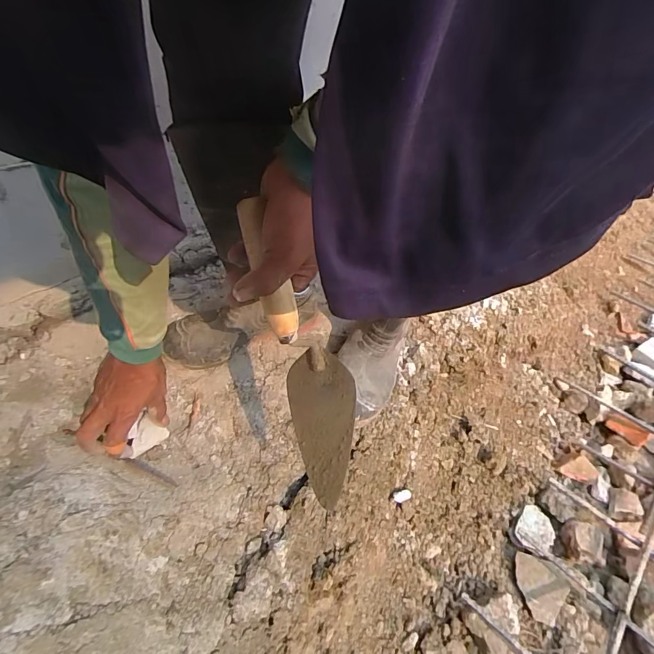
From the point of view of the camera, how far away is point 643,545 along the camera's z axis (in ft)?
2.233

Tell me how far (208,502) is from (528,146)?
1.797ft

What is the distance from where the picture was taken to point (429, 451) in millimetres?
742

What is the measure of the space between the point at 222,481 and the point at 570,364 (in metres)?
0.919

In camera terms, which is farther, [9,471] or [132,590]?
[9,471]

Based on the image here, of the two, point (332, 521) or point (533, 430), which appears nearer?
point (332, 521)

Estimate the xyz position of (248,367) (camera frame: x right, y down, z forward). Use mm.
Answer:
(-134, 68, 679)

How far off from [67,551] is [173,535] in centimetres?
11.4

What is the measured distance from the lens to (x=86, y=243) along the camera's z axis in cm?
38.9

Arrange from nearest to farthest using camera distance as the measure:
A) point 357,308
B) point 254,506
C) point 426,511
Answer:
1. point 357,308
2. point 254,506
3. point 426,511

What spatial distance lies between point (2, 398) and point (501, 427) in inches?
35.20

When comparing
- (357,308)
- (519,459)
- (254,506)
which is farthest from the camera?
(519,459)

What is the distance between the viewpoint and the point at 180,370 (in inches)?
26.25

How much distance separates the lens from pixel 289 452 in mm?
581

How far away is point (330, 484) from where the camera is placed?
40.8 centimetres

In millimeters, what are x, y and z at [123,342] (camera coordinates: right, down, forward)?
(-252, 19, 495)

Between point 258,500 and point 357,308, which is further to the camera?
point 258,500

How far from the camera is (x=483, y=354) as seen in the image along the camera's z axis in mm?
795

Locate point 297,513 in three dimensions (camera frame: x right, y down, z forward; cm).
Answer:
(-3.9, 25.2, 54.0)

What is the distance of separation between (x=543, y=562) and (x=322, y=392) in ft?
1.959

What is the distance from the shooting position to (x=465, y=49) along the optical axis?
0.142 meters

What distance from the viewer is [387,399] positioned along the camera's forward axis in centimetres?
65.6

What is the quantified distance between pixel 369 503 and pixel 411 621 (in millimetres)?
199
